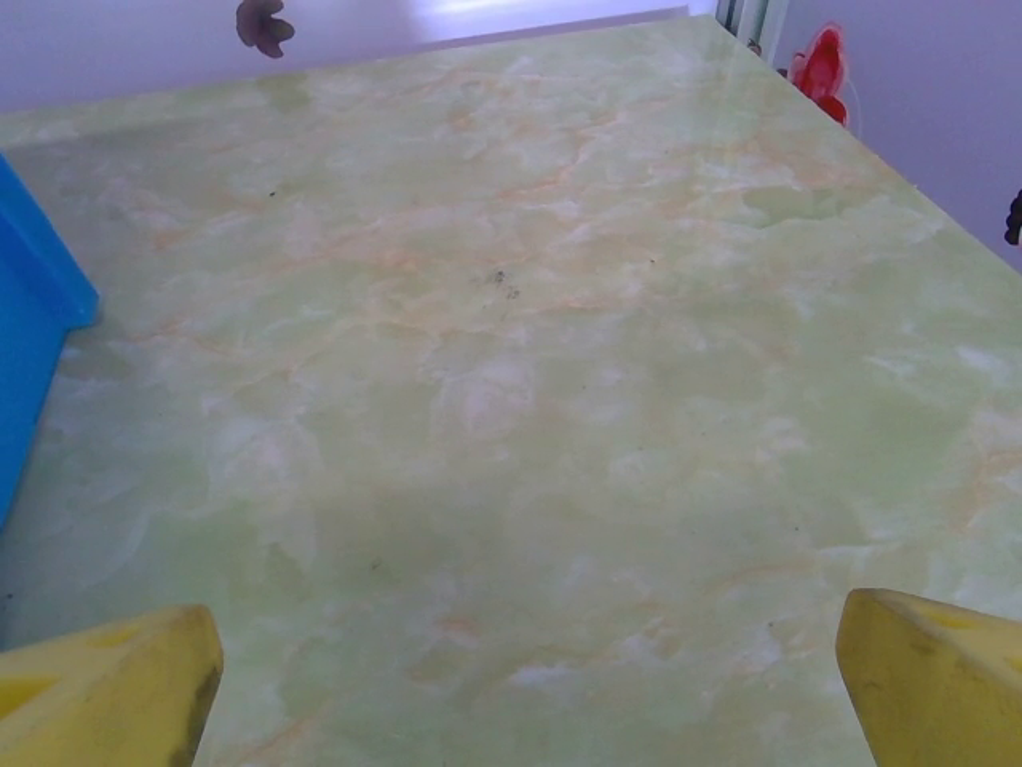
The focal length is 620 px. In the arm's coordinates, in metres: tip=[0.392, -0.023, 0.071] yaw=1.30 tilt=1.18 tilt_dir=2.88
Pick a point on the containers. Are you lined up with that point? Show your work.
Containers: pixel (32, 320)
Where the gripper would land if lowered vertically: (538, 733)
Offset right in the picture ≈ -0.167 m
Offset up in the picture ≈ 0.122 m
Picture right, in the arm's axes = (cos(yaw), sin(yaw)) = (cos(1.30), sin(1.30)) = (0.267, 0.964)
Picture up, in the arm's axes = (-sin(yaw), cos(yaw)) = (-0.964, 0.267)
Move = offset right × picture right + offset up × picture up = -0.167 × (0.267, 0.964) + 0.122 × (-0.964, 0.267) = (-0.162, -0.128) m
Target = tip + move = (0.392, -0.023) + (-0.162, -0.128) = (0.230, -0.151) m
Length of the move = √((-0.162)² + (-0.128)²) = 0.206 m
Lined up (within 0.02 m)? 0.206 ≥ 0.02, so no
